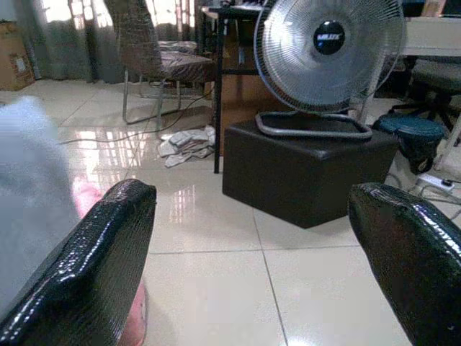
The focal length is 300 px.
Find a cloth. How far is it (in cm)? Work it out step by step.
Position in the image: (183, 145)
Opposite edges: (184, 131), (191, 157)
Size in the image = sqrt((191 - 184)^2 + (157 - 131)^2) = 27 px
Actual size: about 14.1 cm
Distance = focal length * actual size / size in the image = 300 * 14.1 / 27 = 156.7 cm
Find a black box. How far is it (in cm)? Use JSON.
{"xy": [324, 172], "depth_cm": 94.1}
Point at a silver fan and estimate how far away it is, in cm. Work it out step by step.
Position in the image: (322, 50)
Opposite edges: (258, 69), (392, 69)
Size in the image = 392 - 258 = 134 px
Actual size: about 44.1 cm
Distance = focal length * actual size / size in the image = 300 * 44.1 / 134 = 98.7 cm
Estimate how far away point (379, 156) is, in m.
1.04
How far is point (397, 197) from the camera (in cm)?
8.3
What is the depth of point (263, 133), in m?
1.03
